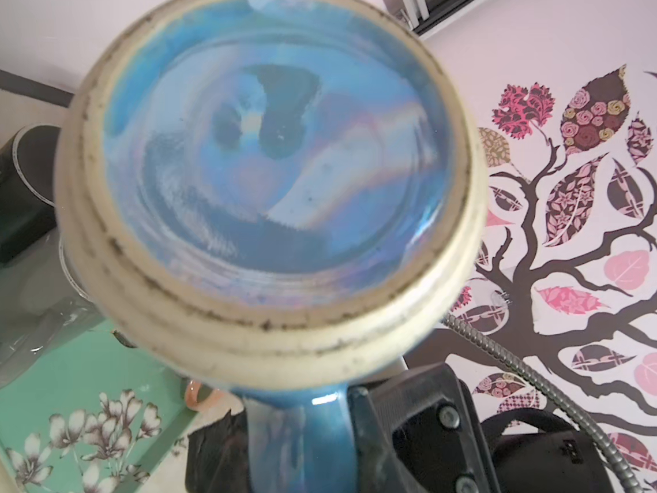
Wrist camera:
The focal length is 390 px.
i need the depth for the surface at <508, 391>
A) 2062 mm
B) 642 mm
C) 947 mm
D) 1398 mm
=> B
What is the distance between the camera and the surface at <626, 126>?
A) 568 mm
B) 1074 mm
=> A
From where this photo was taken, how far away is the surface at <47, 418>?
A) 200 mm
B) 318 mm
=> B
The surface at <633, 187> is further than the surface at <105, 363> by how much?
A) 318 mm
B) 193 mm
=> B
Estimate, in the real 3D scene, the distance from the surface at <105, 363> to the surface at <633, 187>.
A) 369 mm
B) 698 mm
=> B
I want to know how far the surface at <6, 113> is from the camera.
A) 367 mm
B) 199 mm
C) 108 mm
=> A
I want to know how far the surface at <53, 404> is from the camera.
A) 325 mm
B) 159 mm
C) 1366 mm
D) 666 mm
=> A
